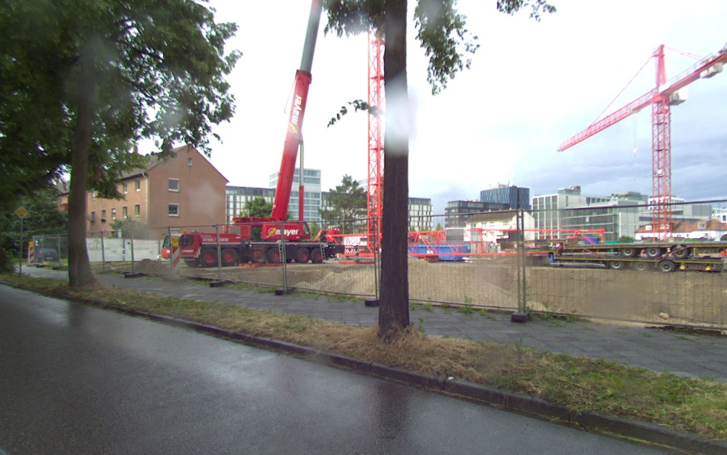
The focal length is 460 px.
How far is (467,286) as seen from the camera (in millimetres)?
25319

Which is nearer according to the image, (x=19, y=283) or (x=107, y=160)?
(x=19, y=283)

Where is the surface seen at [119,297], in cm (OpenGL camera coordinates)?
(-666, -185, -1262)

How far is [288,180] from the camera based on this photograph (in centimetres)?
4139

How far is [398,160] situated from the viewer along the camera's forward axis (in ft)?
19.9

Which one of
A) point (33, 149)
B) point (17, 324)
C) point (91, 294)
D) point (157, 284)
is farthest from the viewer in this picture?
point (33, 149)

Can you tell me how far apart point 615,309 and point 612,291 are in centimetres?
154

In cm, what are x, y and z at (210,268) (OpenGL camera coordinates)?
(-1142, -298, -3444)

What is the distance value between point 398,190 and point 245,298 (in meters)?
7.58

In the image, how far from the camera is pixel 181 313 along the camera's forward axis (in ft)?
30.8

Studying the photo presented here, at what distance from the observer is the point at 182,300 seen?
12.0 metres

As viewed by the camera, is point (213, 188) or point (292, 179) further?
point (213, 188)

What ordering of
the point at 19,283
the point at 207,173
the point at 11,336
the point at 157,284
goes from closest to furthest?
1. the point at 11,336
2. the point at 157,284
3. the point at 19,283
4. the point at 207,173

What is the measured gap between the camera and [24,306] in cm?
1179

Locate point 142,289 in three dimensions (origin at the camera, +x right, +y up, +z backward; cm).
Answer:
(-722, -196, -1506)

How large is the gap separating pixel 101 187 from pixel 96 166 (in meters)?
1.70

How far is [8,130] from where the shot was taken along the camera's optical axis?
848 inches

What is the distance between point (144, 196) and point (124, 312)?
44.2 m

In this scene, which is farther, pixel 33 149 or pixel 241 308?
pixel 33 149

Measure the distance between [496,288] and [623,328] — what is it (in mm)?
6949

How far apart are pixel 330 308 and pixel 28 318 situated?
20.6ft

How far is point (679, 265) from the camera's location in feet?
93.2

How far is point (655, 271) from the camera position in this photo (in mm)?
29336
